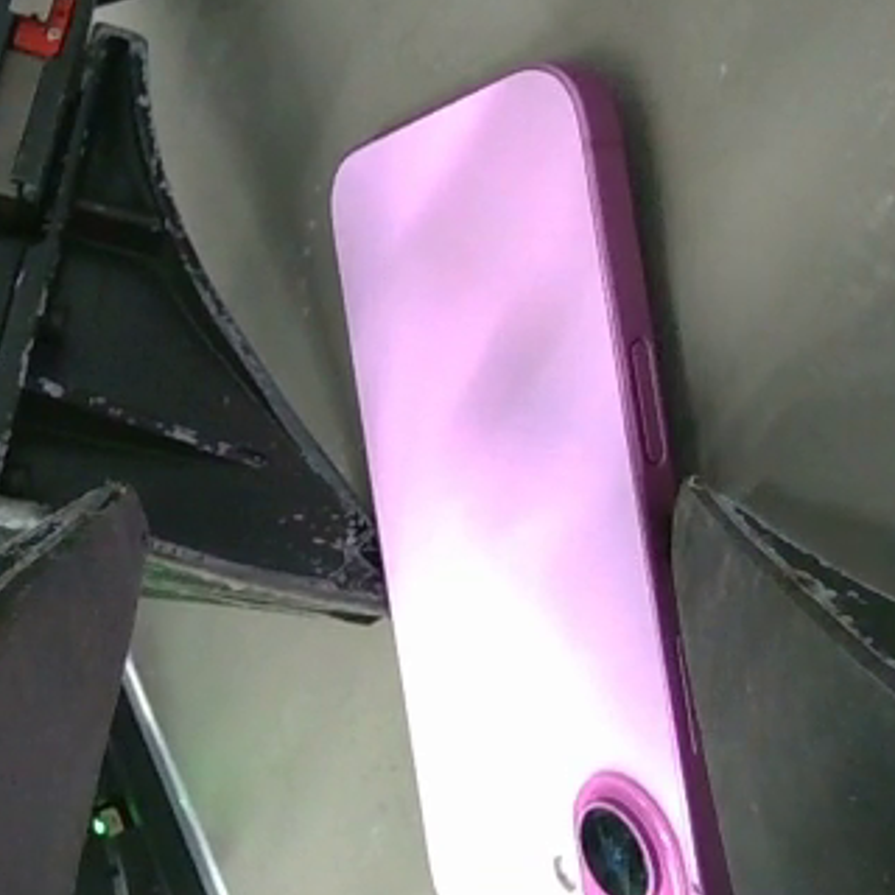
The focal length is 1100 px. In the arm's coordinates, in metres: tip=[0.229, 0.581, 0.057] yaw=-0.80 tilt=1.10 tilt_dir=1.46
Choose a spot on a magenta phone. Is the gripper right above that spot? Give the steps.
Magenta phone: pixel (485, 241)
Where the gripper would land: (531, 486)
Gap right in the picture ≈ -0.009 m
Gap up in the picture ≈ 0.037 m
Picture right, in the arm's axes = (cos(yaw), sin(yaw)) = (cos(-0.80), sin(-0.80)) = (0.697, -0.717)
Picture up, in the arm's axes = (-sin(yaw), cos(yaw)) = (0.717, 0.697)
Move = gap right × picture right + gap up × picture up = -0.009 × (0.697, -0.717) + 0.037 × (0.717, 0.697) = (0.020, 0.032) m
Target = tip + move = (0.229, 0.581) + (0.020, 0.032) = (0.249, 0.613) m
Distance to move = √(0.020² + 0.032²) = 0.038 m
Lined up (within 0.02 m)? 0.038 ≥ 0.02, so no
